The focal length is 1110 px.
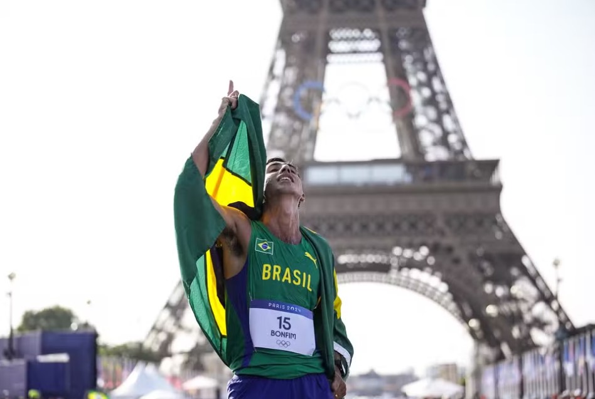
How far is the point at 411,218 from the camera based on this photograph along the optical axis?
45.7m

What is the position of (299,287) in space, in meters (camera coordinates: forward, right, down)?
(4.71, 0.01, 0.37)

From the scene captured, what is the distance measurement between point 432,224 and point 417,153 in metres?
3.83

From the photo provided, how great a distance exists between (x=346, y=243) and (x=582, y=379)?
16327 millimetres

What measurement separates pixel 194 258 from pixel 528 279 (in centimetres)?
3986

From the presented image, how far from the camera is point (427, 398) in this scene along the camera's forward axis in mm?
28547

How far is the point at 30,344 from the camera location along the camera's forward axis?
29469mm

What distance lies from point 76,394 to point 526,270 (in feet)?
70.8

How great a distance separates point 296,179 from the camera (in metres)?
4.91

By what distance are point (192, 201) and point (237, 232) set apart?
1.18 ft

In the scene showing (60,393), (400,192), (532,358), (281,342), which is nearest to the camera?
(281,342)

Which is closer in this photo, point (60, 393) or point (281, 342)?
point (281, 342)

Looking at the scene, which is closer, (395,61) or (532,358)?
(532,358)

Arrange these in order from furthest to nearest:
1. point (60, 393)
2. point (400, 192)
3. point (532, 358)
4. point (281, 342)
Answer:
point (400, 192), point (532, 358), point (60, 393), point (281, 342)

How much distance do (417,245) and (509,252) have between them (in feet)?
13.6

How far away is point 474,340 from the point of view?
172 feet

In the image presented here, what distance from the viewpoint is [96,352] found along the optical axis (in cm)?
2622

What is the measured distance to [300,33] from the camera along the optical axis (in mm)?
48031

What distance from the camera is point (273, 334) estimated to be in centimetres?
458

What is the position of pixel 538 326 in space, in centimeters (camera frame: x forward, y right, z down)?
(4378, 946, 498)

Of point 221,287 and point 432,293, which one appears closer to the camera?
point 221,287

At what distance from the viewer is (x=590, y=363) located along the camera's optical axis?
28938mm

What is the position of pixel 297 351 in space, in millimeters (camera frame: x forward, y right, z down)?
(4641, 1, 635)
